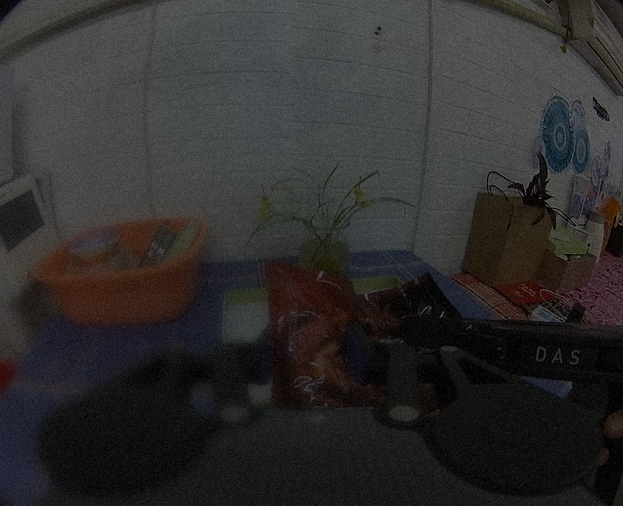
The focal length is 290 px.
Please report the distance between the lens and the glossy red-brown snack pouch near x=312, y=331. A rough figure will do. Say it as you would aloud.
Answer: Fourteen centimetres
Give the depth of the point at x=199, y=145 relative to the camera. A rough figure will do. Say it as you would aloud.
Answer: Fifty-five centimetres
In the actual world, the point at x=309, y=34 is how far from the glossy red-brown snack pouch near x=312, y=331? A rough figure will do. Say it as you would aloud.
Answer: Sixty-five centimetres
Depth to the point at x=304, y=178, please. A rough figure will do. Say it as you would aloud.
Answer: Sixty-four centimetres
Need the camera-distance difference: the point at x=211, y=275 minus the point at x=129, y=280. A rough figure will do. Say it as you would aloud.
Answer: Twenty-five centimetres
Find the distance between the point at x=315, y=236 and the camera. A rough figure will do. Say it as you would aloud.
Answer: Fifty-eight centimetres
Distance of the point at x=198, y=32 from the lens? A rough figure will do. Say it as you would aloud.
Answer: Forty-four centimetres
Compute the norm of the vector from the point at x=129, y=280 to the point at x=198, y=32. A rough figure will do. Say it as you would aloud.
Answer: Fifty-three centimetres
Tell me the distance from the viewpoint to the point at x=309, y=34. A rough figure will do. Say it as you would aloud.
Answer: Fifty centimetres
